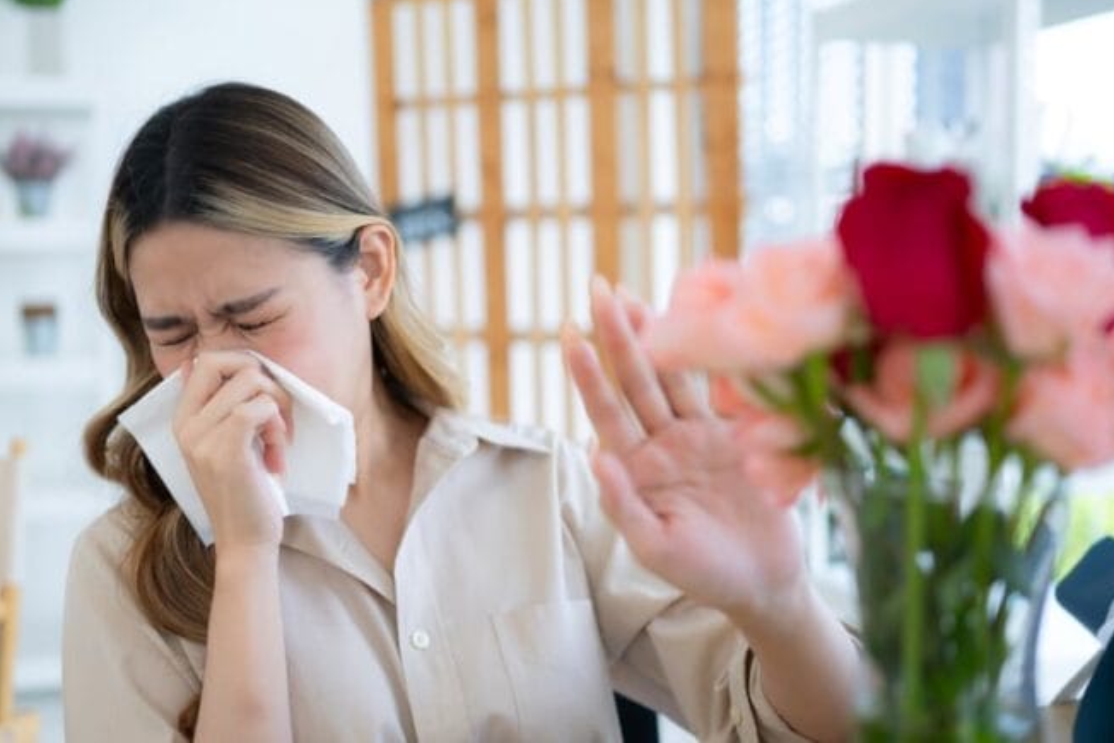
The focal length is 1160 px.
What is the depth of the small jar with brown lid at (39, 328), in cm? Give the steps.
Opposite edges: (39, 301), (39, 356)
True span ≈ 14.8 cm
Span in the image = 356 - 301 = 55 px
Depth = focal length × true span / span in the image = 1160 × 14.8 / 55 = 312.1 cm
